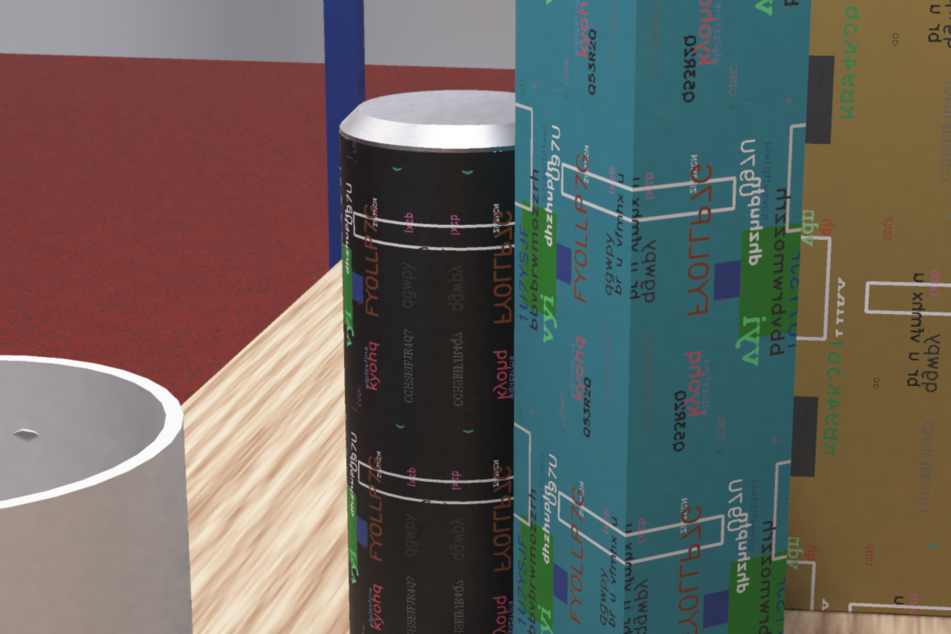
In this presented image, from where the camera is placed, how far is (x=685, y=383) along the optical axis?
385 mm

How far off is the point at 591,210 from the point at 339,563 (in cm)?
18.8

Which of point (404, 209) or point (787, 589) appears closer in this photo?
point (404, 209)

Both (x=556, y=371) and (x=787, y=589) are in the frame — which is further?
(x=787, y=589)

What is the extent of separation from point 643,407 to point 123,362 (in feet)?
7.924

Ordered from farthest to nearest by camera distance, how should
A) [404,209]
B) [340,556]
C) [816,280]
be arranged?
1. [340,556]
2. [816,280]
3. [404,209]

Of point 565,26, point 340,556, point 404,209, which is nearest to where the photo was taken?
point 565,26

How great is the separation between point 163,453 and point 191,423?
307mm

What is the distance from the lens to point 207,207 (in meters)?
3.652

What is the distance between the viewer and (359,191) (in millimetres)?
435

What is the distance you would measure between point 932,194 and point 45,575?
24.3cm

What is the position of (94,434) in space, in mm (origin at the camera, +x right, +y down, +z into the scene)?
(-74, 23, 393)

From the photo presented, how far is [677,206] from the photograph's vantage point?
14.71 inches

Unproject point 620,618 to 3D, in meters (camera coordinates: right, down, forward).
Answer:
(0.028, 0.059, 0.393)

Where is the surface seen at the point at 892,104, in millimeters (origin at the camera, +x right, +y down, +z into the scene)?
(98, -50, 471)

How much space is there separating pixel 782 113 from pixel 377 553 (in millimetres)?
143

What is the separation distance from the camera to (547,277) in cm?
40.2

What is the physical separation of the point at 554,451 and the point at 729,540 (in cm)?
4.0

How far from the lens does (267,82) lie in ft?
16.384

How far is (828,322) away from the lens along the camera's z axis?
1.597 ft

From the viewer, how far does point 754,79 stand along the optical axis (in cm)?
37.5

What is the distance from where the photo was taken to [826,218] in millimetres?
480
